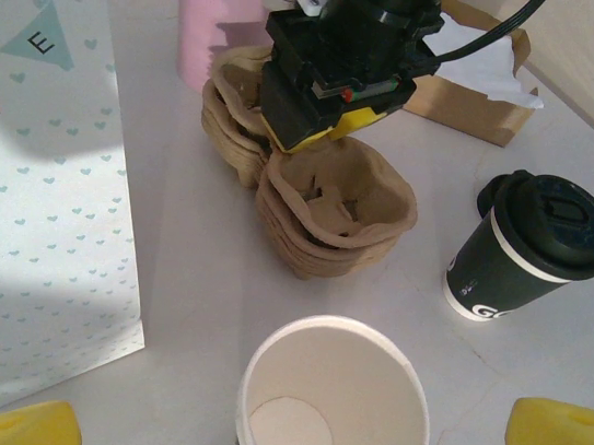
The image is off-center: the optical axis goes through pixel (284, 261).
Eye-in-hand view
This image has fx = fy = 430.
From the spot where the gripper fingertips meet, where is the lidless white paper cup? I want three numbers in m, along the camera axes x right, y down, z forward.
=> (0.038, 0.030, 0.147)
